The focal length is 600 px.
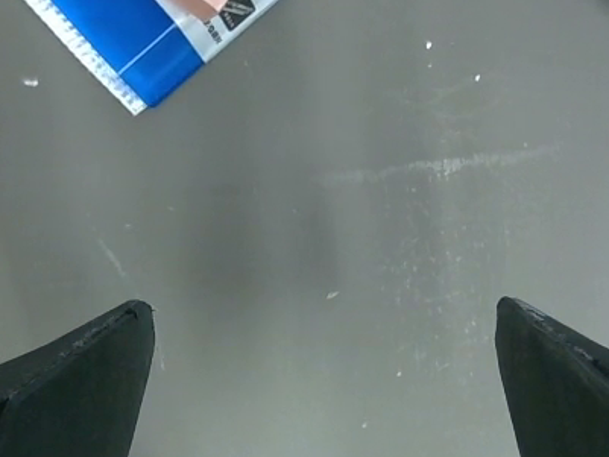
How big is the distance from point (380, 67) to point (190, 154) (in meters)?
0.070

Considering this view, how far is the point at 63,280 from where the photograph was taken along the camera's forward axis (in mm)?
195

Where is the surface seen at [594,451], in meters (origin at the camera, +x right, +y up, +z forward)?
(0.046, -0.036, 0.093)

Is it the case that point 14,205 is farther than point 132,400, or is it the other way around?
point 14,205

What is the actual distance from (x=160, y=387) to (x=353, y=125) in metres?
0.112

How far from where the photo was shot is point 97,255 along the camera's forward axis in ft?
0.642

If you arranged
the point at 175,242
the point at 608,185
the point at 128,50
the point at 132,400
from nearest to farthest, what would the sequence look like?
the point at 132,400 < the point at 128,50 < the point at 175,242 < the point at 608,185

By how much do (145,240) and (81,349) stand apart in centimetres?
9.1

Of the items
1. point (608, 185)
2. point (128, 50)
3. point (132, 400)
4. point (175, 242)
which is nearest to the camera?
point (132, 400)

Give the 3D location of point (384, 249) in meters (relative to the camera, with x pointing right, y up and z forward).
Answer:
(0.029, -0.008, 0.211)

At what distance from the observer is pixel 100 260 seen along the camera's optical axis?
0.643 feet

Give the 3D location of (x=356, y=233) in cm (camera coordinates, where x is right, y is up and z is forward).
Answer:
(1.8, -0.2, 20.9)

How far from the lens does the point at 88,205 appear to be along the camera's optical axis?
193 millimetres

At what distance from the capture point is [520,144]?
214 mm

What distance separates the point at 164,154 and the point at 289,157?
1.61 inches

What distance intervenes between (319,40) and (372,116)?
0.031 metres

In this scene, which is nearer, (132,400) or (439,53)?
(132,400)

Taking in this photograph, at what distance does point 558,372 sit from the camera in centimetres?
10.7

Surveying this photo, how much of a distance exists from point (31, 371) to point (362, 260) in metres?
0.131

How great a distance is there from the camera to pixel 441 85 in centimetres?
20.7

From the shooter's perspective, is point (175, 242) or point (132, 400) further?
point (175, 242)

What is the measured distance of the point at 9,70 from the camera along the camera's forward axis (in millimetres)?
184

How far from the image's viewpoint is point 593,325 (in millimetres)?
229
